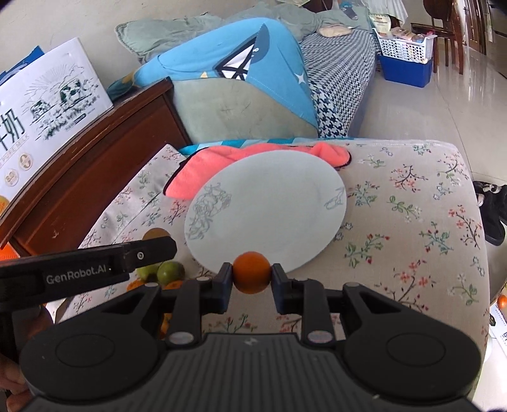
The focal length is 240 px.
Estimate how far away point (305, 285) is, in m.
0.094
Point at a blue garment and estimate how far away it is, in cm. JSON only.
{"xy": [257, 52], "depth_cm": 33.0}
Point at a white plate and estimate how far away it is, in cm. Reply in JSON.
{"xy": [279, 205], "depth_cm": 29.2}
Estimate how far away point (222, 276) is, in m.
0.114
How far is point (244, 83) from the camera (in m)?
0.388
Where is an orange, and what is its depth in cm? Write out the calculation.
Position in the image: (250, 266)
Edges: (251, 251), (251, 293)
Size in the image = 293 - 251 = 42 px
Physical size ≈ 2.5 cm
Distance from the camera = focal length · physical size / size in the image = 240 · 2.5 / 42 = 14.3 cm
